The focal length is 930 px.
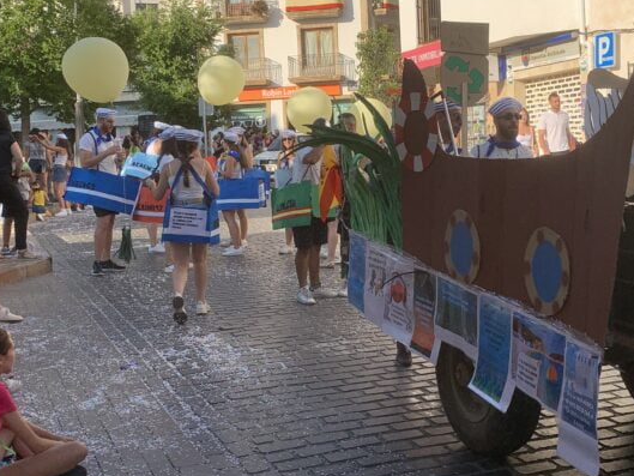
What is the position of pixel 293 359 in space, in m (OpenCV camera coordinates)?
(-0.16, 0.82, 6.38)

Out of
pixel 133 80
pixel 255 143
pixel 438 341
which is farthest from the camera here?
pixel 133 80

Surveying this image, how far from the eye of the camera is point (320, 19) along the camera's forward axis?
4448cm

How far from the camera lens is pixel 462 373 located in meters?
4.38

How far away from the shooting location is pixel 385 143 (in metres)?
4.97

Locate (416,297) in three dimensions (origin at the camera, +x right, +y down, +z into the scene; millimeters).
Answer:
(497, 299, 4616)

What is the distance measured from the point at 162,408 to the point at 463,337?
6.59 ft

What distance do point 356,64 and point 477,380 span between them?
134 feet

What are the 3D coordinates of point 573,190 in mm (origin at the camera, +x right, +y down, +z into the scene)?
(880, -164, 3126)

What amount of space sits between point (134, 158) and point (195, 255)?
3.56 metres

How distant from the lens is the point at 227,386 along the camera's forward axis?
18.8 feet

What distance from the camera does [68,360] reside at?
6.61 meters

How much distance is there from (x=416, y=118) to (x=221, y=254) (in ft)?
26.8

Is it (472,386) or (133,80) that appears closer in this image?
(472,386)

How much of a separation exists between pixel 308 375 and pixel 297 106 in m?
6.86

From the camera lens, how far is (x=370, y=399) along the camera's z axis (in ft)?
17.5

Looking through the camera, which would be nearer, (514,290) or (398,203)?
(514,290)

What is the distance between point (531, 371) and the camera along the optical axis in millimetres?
3474

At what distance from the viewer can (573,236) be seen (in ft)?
10.3

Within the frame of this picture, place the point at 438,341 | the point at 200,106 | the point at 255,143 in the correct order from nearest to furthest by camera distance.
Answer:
the point at 438,341 → the point at 200,106 → the point at 255,143

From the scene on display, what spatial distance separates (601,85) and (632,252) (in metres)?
0.68

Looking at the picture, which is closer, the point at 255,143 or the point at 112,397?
the point at 112,397

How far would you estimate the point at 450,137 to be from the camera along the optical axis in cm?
523
